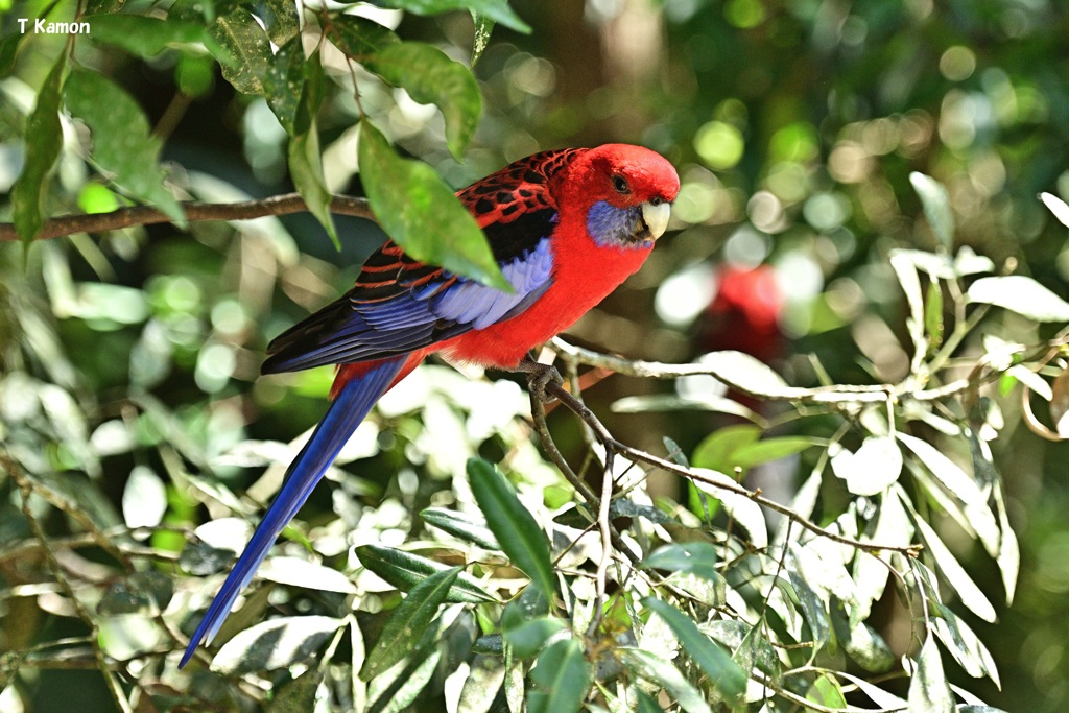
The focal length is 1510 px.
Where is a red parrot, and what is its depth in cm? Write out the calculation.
Position in the image: (461, 315)
Edges: (180, 666), (655, 152)
Apparent size = sqrt((655 - 180)**2 + (666 - 152)**2) = 700 px
Actual size ~ 36.4 cm
Distance from the camera = focal length * actual size / apparent size = 1510 * 36.4 / 700 = 78.5 cm
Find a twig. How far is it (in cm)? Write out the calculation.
Position in the image: (706, 479)
Edges: (545, 389), (915, 555)
Apparent size = sqrt((915 - 545)**2 + (555 - 389)**2) = 406 px
Actual size ~ 18.1 cm
Distance from the camera = focal length * actual size / apparent size = 1510 * 18.1 / 406 = 67.3 cm
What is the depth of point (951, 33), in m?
1.01
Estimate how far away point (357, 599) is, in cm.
73.0
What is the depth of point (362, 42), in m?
0.56
